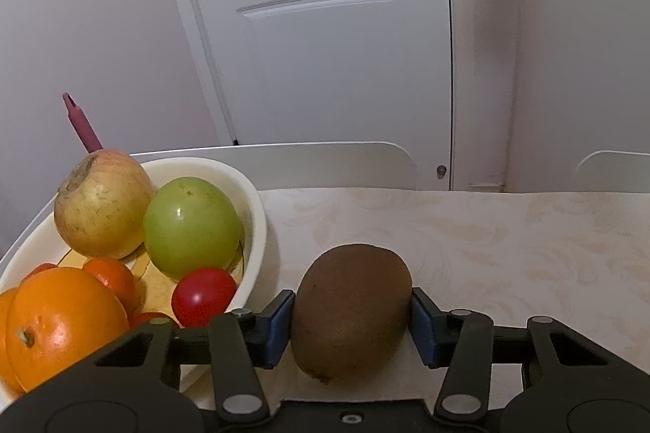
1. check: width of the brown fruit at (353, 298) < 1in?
no
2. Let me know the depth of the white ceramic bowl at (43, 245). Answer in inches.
8.0in
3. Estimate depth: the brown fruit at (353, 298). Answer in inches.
5.1in
